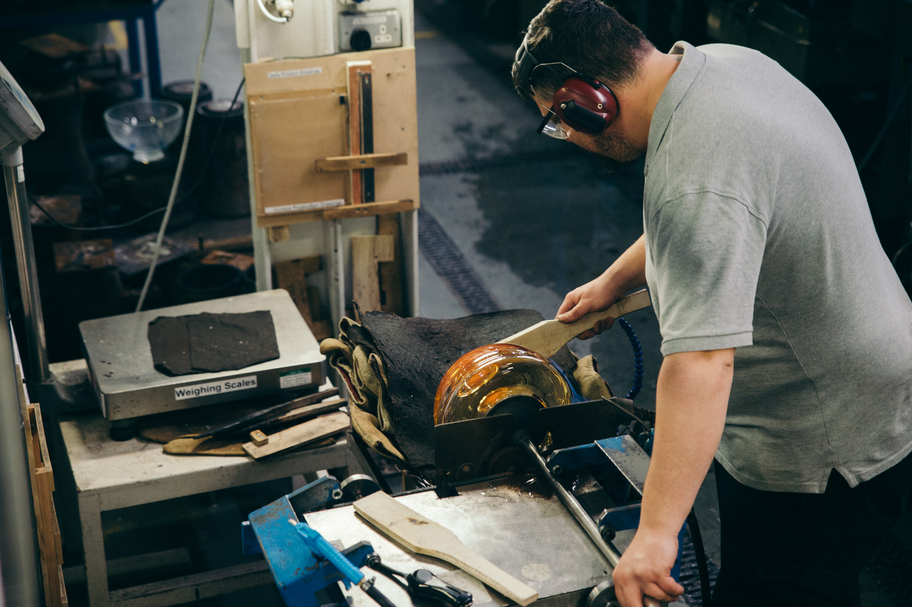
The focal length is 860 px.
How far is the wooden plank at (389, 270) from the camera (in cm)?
306.6
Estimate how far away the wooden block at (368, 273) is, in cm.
297.7
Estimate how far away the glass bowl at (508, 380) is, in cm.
164.4
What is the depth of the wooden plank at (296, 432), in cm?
218.9
